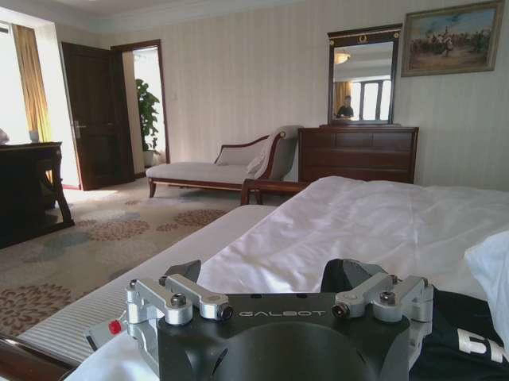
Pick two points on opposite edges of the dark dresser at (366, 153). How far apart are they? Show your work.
Actual size ≈ 111.1 cm
Edges: (299, 152), (415, 154)
Size in the image = sqrt((415 - 299)^2 + (154 - 152)^2) = 116 px
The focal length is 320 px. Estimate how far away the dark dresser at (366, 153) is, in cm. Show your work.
Depth = focal length * actual size / size in the image = 320 * 111.1 / 116 = 306.5 cm
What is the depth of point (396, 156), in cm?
298.1
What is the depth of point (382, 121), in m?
3.357
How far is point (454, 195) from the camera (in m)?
1.359
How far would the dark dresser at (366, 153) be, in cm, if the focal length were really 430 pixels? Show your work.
Depth = focal length * actual size / size in the image = 430 * 111.1 / 116 = 411.8 cm
